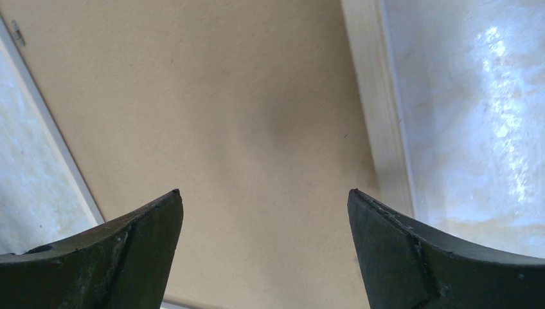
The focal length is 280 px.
Prompt: Estimate the straight-line distance from the gripper tips to the small metal clip @ (x=17, y=37). Use centimeters.
Response: around 31.7 cm

